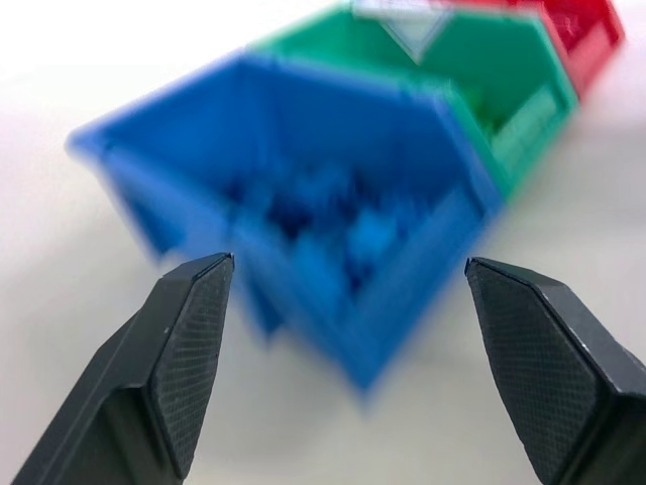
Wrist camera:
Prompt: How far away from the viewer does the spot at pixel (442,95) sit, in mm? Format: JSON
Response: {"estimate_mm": 173}

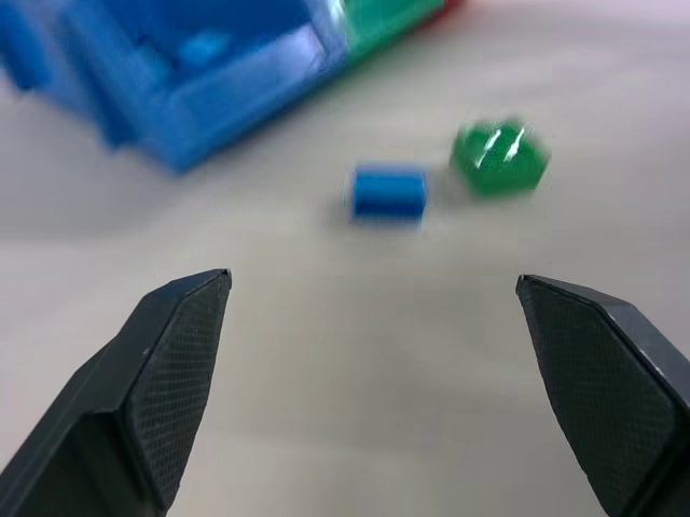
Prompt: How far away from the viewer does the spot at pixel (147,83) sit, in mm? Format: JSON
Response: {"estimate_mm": 175}

